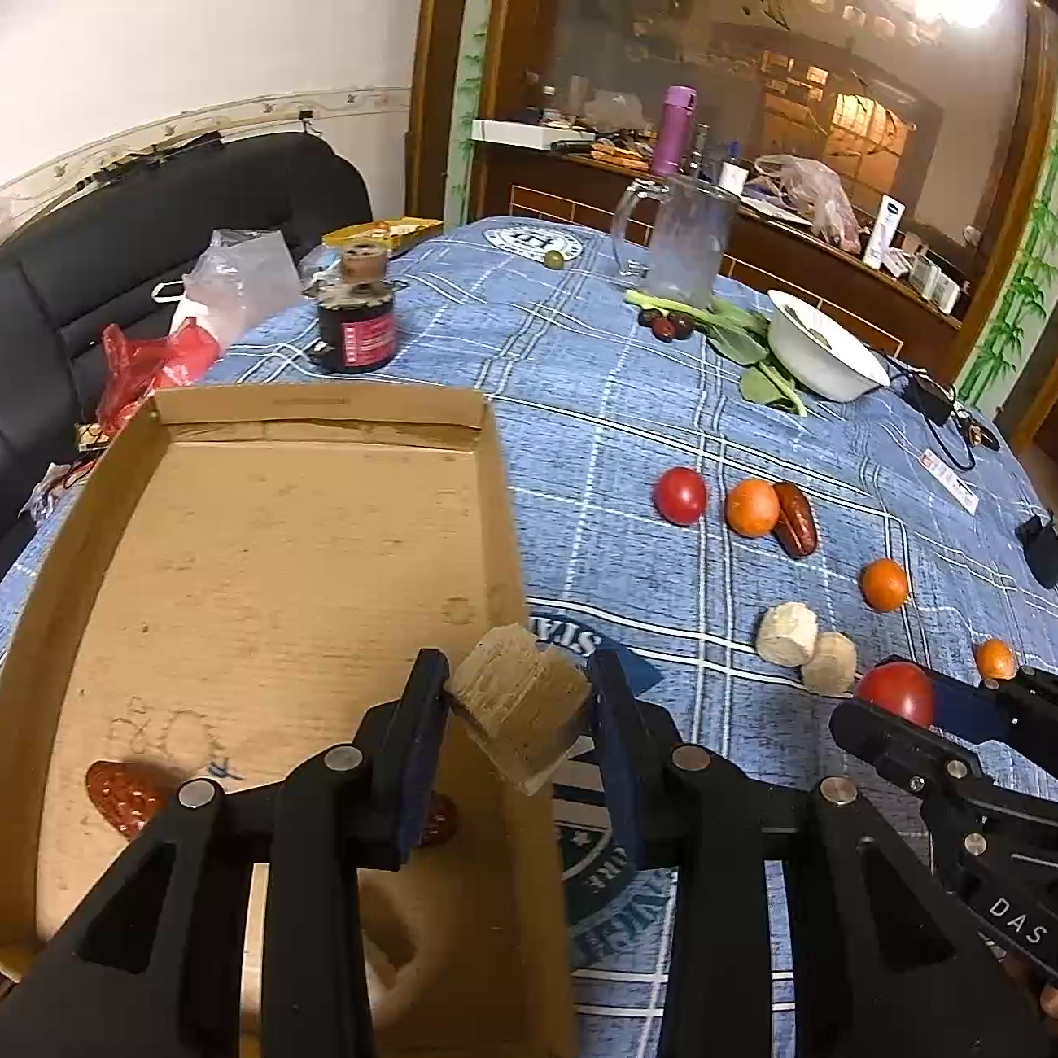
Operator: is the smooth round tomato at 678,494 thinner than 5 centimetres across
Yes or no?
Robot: Yes
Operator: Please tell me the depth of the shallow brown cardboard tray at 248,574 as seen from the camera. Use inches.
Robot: The shallow brown cardboard tray at 248,574 lies at roughly 8.1 inches from the camera.
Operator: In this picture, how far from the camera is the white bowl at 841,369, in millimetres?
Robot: From the viewpoint of this photo, the white bowl at 841,369 is 363 millimetres away.
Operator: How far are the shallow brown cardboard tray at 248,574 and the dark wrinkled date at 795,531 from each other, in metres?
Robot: The vector from the shallow brown cardboard tray at 248,574 to the dark wrinkled date at 795,531 has a length of 0.288 metres.
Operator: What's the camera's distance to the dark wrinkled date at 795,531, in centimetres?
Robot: From where the picture was taken, the dark wrinkled date at 795,531 is about 25.9 centimetres away.
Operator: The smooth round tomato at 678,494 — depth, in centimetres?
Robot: The distance between the lens and the smooth round tomato at 678,494 is 26.0 centimetres.
